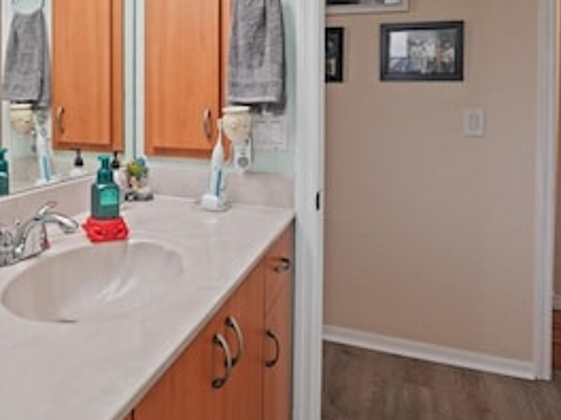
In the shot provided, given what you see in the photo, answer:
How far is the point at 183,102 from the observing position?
1.62 m

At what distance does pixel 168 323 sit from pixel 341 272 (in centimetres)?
201

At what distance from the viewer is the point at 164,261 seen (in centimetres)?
121

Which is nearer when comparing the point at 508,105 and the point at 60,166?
the point at 60,166

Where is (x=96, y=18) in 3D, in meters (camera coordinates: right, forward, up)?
(-0.59, 1.47, 0.61)

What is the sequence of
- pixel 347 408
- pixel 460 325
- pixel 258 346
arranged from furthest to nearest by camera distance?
pixel 460 325 → pixel 347 408 → pixel 258 346

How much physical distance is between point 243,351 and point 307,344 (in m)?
0.58

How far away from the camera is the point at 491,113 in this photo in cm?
244

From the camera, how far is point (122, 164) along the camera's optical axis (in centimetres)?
165

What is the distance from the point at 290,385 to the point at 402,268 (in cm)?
116

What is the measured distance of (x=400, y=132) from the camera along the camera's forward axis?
255 cm

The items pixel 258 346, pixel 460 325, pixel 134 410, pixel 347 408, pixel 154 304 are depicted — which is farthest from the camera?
pixel 460 325

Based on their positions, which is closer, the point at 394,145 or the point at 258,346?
the point at 258,346

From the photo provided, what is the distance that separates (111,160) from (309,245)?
2.16ft

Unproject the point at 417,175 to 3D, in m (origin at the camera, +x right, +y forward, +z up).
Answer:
(0.61, 2.58, 0.19)

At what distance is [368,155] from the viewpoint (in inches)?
103

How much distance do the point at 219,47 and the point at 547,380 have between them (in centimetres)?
202

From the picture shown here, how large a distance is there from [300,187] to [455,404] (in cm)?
126

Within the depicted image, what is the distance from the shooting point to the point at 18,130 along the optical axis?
1.25 m

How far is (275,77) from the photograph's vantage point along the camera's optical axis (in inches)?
57.6

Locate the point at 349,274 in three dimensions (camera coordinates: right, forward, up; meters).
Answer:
(0.30, 2.75, -0.29)

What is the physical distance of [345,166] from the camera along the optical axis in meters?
2.64
